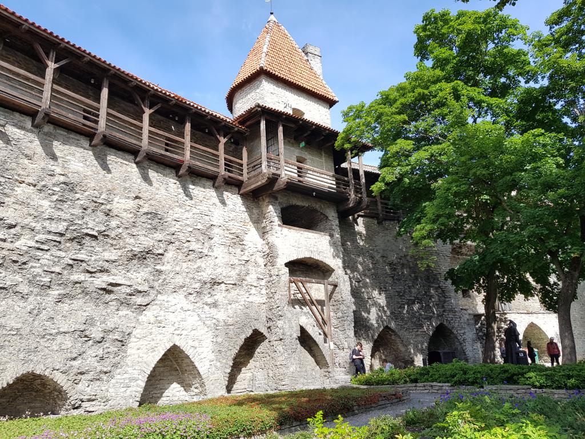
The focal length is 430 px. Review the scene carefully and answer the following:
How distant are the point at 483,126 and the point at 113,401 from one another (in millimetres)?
13317

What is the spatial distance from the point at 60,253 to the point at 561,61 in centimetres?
1580

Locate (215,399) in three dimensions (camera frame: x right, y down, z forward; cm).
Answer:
(-203, 471, 1123)

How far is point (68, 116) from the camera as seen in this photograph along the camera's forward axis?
12.0m

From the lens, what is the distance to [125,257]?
485 inches

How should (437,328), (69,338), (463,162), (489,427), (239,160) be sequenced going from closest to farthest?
1. (489,427)
2. (69,338)
3. (463,162)
4. (239,160)
5. (437,328)

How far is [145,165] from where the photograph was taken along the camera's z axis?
13.7 metres

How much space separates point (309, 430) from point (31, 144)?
9.96 m

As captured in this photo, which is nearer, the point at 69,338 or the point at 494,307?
the point at 69,338

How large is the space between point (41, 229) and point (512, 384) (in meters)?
12.9

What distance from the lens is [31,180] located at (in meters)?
11.1

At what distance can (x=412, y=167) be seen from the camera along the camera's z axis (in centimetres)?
1581

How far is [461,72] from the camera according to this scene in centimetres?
1648

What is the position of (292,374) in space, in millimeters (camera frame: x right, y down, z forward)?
(-9, 4948, 13727)

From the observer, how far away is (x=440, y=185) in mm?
14289

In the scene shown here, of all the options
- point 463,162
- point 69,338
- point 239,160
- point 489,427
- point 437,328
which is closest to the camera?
point 489,427

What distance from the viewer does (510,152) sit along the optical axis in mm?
12969

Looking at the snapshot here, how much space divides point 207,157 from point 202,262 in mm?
4506

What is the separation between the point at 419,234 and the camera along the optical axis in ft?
47.3

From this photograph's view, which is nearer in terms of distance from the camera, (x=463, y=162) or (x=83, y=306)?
(x=83, y=306)

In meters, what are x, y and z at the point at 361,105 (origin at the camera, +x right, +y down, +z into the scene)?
(2.74, -4.51, 16.95)

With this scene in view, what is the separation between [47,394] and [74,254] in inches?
139

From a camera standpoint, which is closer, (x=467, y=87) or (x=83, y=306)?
(x=83, y=306)
